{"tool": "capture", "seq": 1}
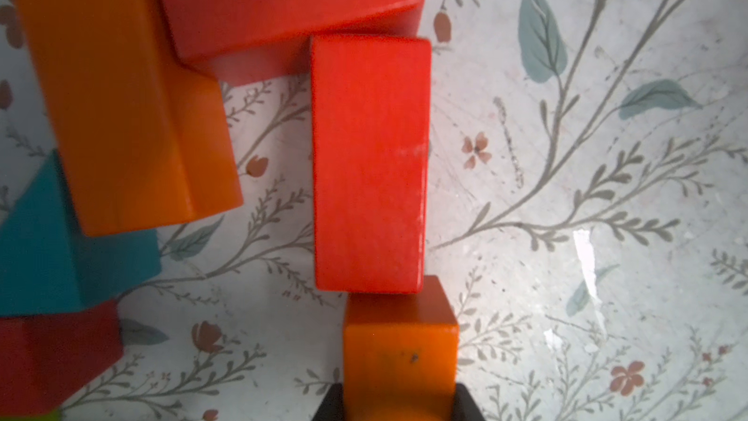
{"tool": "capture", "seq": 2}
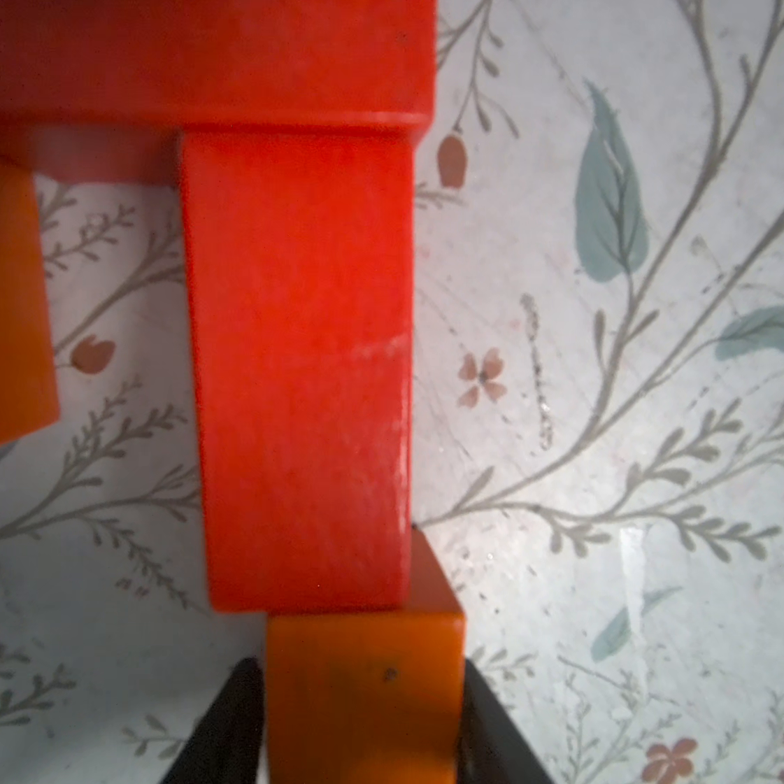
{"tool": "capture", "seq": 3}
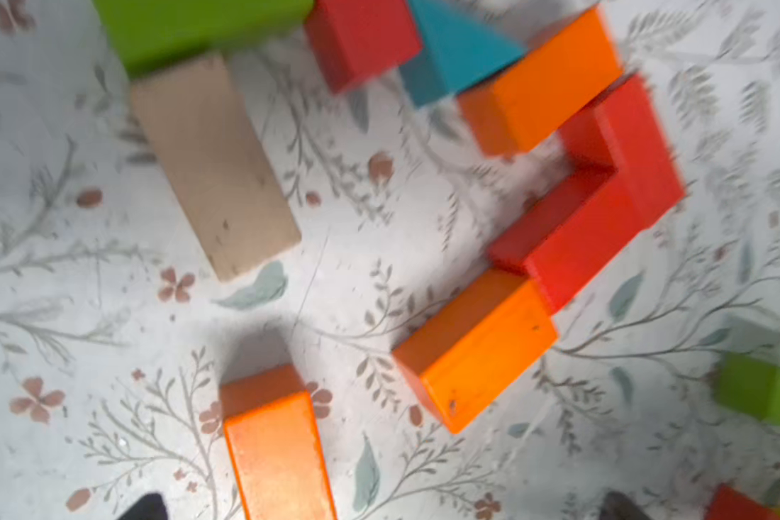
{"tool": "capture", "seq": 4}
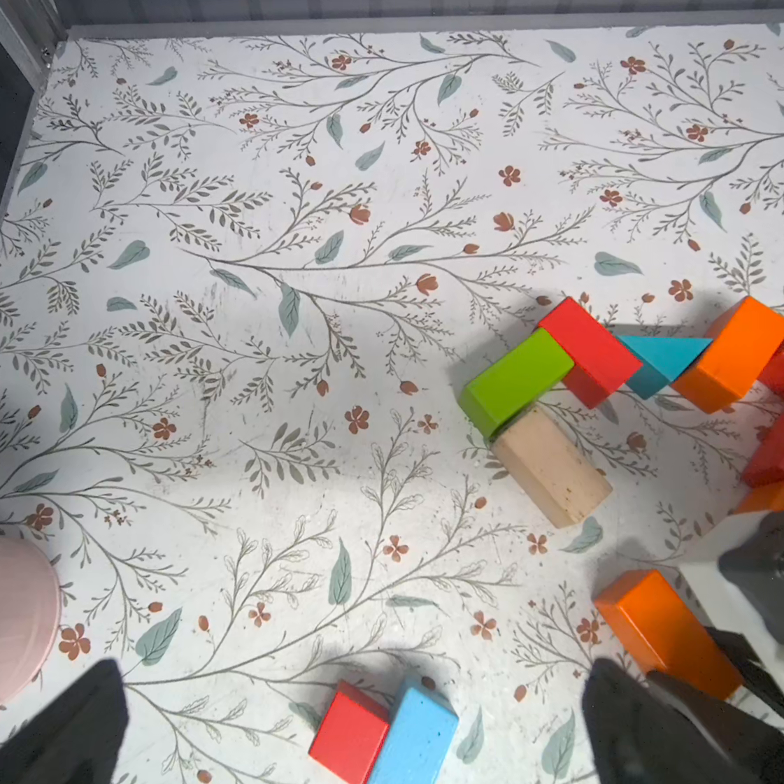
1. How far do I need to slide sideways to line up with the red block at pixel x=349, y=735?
Left by 1 mm.
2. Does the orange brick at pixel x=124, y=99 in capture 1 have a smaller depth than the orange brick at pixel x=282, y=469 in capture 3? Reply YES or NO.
YES.
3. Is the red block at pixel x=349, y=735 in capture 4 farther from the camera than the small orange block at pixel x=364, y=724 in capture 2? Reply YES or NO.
YES.
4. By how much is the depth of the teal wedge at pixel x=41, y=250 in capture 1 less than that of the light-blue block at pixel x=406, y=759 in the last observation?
144 mm.
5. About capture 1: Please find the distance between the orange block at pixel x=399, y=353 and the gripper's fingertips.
Roughly 24 mm.
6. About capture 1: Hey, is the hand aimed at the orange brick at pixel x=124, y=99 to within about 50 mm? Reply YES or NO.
NO.
